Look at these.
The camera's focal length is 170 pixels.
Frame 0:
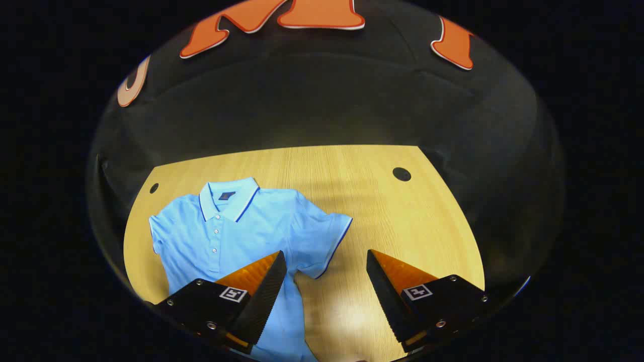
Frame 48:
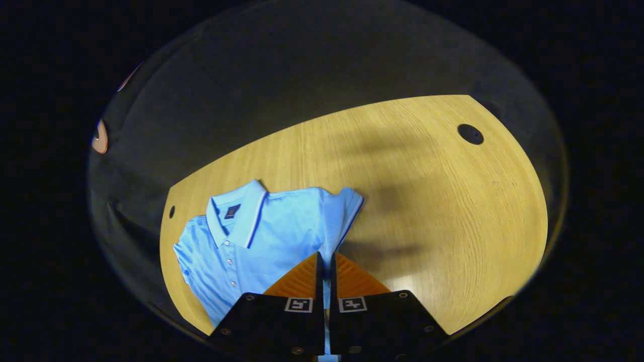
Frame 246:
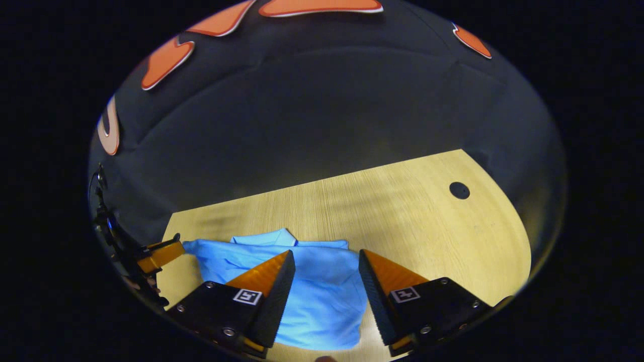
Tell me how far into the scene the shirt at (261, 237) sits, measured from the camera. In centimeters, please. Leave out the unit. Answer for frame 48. 22.9
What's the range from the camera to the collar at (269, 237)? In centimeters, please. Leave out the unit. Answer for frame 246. 30.9
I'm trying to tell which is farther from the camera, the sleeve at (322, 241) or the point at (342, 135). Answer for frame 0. point at (342, 135)
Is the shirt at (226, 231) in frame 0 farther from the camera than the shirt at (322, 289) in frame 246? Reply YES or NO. YES.
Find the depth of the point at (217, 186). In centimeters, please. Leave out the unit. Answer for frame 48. 33.6
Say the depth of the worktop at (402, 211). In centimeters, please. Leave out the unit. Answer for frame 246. 28.3
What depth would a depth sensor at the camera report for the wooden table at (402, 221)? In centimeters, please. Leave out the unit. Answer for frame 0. 29.6
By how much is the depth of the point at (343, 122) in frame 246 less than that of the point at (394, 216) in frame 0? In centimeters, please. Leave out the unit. 5.2
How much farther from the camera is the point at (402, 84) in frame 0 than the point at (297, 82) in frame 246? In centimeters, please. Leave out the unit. 9.6
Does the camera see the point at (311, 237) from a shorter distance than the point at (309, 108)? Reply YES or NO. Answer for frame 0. YES.
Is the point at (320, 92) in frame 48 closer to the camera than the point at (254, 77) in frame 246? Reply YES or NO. NO.
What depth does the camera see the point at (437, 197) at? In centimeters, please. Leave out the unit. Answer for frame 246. 27.8
